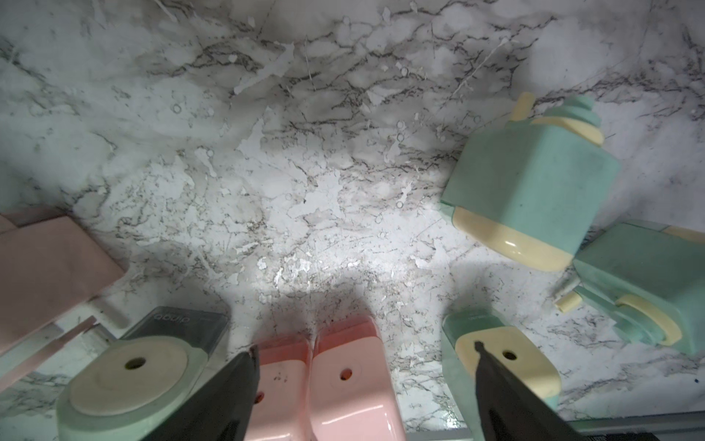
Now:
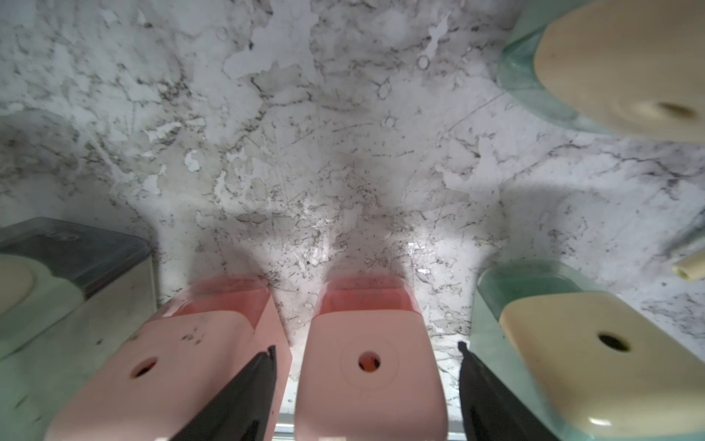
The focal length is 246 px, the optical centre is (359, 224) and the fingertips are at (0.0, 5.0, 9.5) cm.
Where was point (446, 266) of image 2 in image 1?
[422, 314]
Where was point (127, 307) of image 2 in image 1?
[218, 363]
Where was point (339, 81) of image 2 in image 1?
[353, 216]
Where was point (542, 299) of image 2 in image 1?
[477, 333]
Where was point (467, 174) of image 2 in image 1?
[429, 259]
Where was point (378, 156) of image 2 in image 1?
[376, 253]
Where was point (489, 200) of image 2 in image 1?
[443, 273]
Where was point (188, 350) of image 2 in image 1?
[280, 386]
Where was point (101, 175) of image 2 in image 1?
[200, 275]
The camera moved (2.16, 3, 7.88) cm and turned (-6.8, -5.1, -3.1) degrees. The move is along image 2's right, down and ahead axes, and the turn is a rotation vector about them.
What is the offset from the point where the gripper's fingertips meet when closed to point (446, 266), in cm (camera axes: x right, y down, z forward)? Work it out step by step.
In image 1: (422, 314)
Lens distortion: small, but non-square pixels can throw off triangulation
Estimated depth ~ 14.2 cm
Right of the camera ~ 5.0 cm
Down from the camera ~ 2.2 cm
Offset = (right, down, depth) - fingertips = (5.0, 2.2, 14.2) - (0.0, 5.0, 9.5) = (5.0, -2.8, 4.7) cm
Between the fingers? no
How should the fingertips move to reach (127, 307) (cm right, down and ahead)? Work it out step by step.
In image 1: (218, 363)
Lens distortion: small
Without the rotation = (218, 363) rotated by (6.8, 5.1, 3.1) degrees = (247, 315)
Shift in x = 247 - 127 = 120 px
Pixels from centre = 247 - 359 = -112 px
Depth = (focal length * move right - pixels from centre * move ahead) / shift = (246 * 2.16 - (-112) * 7.88) / 120 = (531.36 - (-882.56)) / 120 = 1413.92 / 120 = 11.8 cm
Right of the camera ~ -11.2 cm
Down from the camera ~ 3.7 cm
Offset = (right, down, depth) - fingertips = (-11.2, 3.7, 11.8) - (0.0, 5.0, 9.5) = (-11.2, -1.3, 2.3) cm
Between the fingers? no
